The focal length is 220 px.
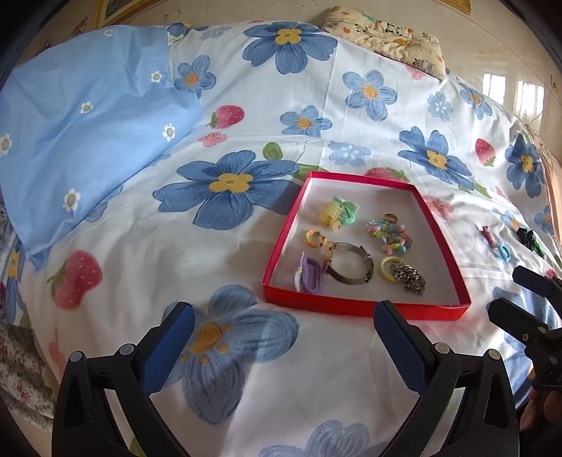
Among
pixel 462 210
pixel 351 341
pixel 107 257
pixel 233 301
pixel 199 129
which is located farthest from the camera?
pixel 199 129

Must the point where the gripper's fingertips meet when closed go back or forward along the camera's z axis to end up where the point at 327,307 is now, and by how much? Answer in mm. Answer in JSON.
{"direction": "forward", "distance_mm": 53}

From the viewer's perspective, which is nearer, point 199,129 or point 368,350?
point 368,350

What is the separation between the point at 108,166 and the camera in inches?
12.92

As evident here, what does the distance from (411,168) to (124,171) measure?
0.699 m

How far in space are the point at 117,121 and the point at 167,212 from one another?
330 mm

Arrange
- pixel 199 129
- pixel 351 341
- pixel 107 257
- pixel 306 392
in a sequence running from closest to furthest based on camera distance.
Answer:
pixel 306 392 < pixel 351 341 < pixel 107 257 < pixel 199 129

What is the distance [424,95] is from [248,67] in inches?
22.33

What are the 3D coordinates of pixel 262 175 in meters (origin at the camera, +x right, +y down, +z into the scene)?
(-0.043, -0.127, 0.408)

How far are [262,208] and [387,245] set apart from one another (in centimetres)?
18.9

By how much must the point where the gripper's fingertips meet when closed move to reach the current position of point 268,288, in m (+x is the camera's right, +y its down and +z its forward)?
(-0.014, 0.009, 0.063)

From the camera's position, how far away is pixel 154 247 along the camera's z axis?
25.1cm

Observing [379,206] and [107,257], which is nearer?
[107,257]

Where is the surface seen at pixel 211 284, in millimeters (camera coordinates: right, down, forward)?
(-75, 45, 211)

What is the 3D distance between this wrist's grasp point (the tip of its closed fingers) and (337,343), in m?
0.063

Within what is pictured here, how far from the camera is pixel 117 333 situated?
0.163 m

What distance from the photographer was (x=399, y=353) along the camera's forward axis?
7.7 cm

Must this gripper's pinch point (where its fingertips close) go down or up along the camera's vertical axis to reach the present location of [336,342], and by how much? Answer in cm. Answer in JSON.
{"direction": "down", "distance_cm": 4.3}

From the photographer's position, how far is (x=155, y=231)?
275mm

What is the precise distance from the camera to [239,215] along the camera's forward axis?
0.318m

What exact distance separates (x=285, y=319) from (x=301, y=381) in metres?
0.053

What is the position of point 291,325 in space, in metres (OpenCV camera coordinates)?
(0.005, 0.067, 0.162)

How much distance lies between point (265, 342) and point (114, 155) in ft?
1.593

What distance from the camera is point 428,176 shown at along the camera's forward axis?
444 mm

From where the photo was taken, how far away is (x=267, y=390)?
0.125 metres

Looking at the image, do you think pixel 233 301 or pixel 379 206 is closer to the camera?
pixel 233 301

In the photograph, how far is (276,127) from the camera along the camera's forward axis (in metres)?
0.559
